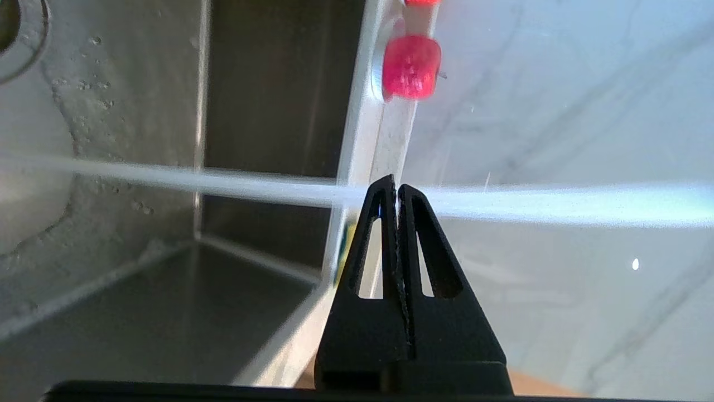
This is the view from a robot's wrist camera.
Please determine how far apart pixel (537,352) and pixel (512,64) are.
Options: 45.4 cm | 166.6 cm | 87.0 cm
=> 45.4 cm
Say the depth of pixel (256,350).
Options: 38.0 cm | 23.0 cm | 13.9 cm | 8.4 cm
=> 38.0 cm
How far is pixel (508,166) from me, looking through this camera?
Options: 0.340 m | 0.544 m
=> 0.544 m
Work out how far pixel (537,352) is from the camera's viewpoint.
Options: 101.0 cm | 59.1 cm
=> 59.1 cm
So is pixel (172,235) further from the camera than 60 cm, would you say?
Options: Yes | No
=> No
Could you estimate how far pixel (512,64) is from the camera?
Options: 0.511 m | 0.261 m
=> 0.511 m
